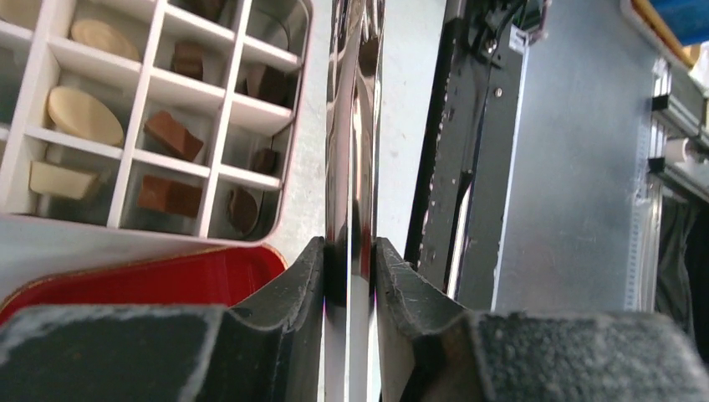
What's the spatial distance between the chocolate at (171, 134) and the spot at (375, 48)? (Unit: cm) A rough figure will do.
17 cm
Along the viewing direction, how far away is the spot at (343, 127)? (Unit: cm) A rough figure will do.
12 cm
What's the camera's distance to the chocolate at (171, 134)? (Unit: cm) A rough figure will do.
23 cm
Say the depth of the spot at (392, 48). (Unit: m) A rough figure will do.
0.36 m
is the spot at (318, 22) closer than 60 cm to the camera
Yep
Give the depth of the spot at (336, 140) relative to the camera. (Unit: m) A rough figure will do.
0.12 m
